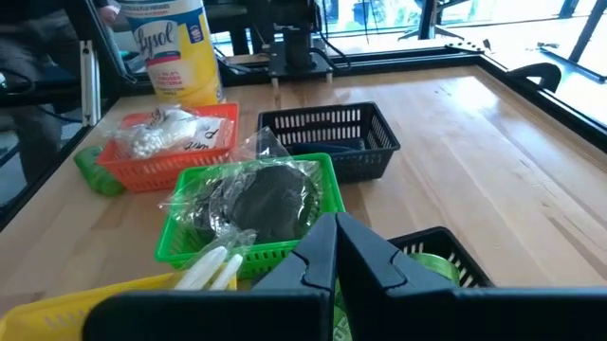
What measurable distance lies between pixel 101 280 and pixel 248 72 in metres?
0.445

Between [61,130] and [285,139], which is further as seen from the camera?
[61,130]

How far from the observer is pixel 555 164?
1.234 feet

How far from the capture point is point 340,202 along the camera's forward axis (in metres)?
0.266

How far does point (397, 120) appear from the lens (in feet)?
1.565

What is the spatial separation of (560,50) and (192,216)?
3.829m

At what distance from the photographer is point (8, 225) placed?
0.343 metres

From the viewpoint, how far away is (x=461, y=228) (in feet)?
1.011

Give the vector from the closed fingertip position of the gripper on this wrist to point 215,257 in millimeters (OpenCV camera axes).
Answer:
(-70, 36, 85)

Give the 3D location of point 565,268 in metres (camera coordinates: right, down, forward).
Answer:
(0.226, 0.086, 0.268)

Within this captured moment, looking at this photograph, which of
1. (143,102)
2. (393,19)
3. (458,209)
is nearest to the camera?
(458,209)

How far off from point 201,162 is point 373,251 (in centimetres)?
31.2

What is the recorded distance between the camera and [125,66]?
0.601 meters

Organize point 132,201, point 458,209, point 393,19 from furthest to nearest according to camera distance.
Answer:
point 393,19
point 132,201
point 458,209

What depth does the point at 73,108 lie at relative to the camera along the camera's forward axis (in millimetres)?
590

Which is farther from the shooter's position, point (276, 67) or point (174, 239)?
point (276, 67)

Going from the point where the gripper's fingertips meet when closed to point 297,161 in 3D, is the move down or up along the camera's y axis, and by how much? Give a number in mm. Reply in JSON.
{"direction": "up", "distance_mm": 28}

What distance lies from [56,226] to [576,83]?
328.4cm

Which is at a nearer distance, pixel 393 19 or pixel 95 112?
pixel 95 112

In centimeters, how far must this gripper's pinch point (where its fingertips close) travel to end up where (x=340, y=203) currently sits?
15.7

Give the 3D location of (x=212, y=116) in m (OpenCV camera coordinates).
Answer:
(-0.127, -0.071, 0.403)

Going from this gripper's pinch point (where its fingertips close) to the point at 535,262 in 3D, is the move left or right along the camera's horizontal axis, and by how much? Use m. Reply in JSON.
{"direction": "right", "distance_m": 0.193}

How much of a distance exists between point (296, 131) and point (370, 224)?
168mm

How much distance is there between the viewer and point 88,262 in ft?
0.981

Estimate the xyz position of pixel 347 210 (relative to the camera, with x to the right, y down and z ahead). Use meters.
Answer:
(0.042, 0.044, 0.336)

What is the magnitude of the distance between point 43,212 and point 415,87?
0.588 meters

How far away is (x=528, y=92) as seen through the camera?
0.507 m
